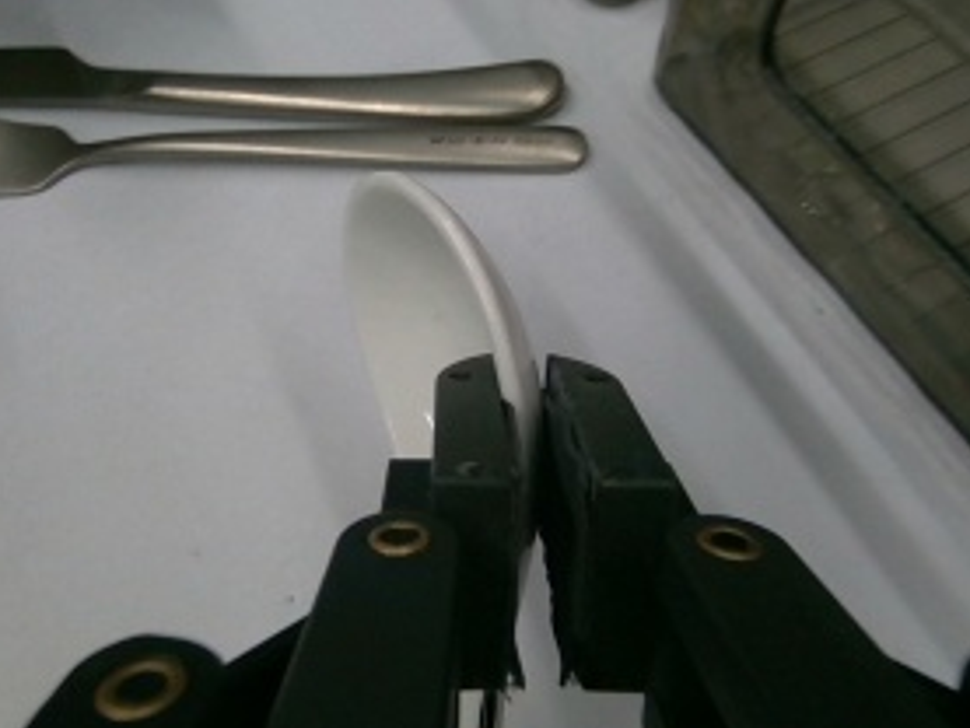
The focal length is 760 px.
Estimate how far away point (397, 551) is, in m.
0.068
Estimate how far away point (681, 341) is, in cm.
16.2
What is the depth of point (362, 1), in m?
0.215
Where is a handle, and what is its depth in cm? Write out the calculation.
Position in the image: (509, 89)
Opposite edges: (138, 105), (561, 89)
Span in the image = √((561 − 138)² + (105 − 89)²) = 423 px
Physical span ≈ 11.0 cm
Depth = focal length × physical span / span in the image = 760 × 11.0 / 423 = 19.8 cm
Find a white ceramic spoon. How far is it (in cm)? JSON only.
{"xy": [435, 316], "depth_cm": 13.4}
